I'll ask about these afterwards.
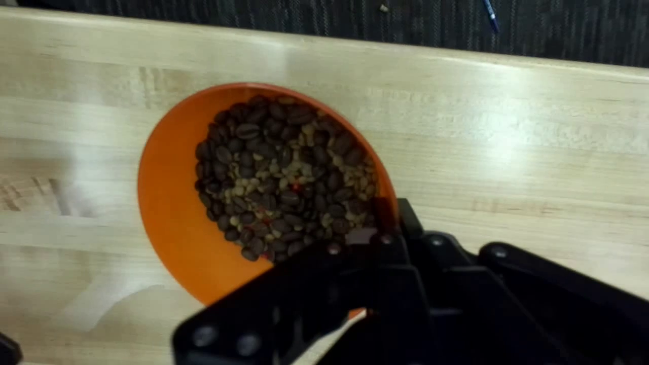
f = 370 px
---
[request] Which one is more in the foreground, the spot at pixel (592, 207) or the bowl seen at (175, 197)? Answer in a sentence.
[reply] Weighing the spot at pixel (592, 207) against the bowl seen at (175, 197) for camera distance, the nearer is the bowl seen at (175, 197).
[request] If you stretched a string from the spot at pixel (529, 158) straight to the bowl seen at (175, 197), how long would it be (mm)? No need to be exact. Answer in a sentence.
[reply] The real-world distance between the spot at pixel (529, 158) and the bowl seen at (175, 197) is approximately 219mm.
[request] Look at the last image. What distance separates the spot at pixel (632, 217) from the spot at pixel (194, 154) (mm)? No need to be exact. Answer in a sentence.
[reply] The distance of the spot at pixel (632, 217) from the spot at pixel (194, 154) is about 288mm.
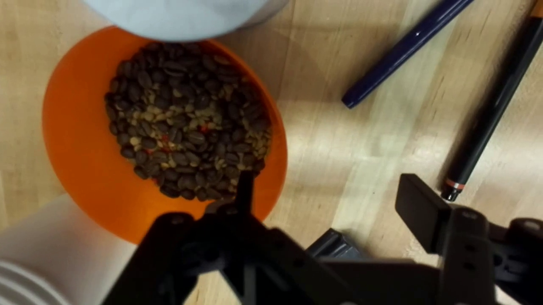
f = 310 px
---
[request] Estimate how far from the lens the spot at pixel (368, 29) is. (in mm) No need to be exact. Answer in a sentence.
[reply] The spot at pixel (368, 29) sits 166mm from the camera.
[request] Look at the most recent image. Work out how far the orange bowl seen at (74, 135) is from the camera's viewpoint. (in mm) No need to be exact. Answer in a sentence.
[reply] From the look of it, the orange bowl seen at (74, 135) is 166mm from the camera.
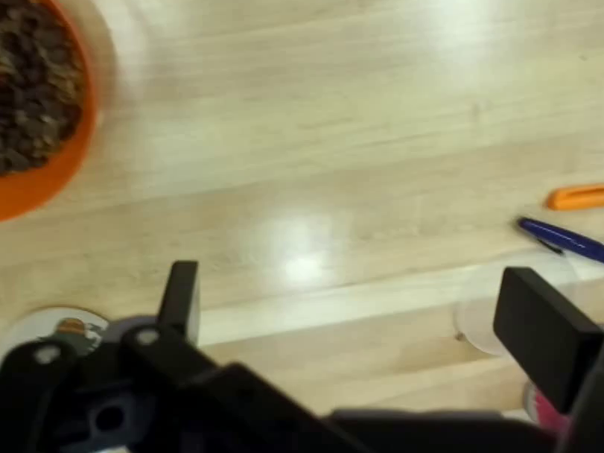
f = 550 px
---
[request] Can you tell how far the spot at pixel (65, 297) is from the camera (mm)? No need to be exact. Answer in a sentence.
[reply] The spot at pixel (65, 297) appears at a camera distance of 312mm.
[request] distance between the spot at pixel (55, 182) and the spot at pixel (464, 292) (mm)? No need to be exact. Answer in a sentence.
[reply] The actual distance between the spot at pixel (55, 182) and the spot at pixel (464, 292) is close to 257mm.
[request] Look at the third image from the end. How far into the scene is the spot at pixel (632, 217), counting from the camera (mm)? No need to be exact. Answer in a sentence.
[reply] The estimated depth of the spot at pixel (632, 217) from the camera is 254mm.
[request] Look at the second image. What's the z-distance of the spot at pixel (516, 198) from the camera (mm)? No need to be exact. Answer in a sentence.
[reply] The range from the camera to the spot at pixel (516, 198) is 194mm.
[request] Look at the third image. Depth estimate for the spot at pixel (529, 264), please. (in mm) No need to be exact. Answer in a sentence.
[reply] The z-distance from the camera to the spot at pixel (529, 264) is 365mm.
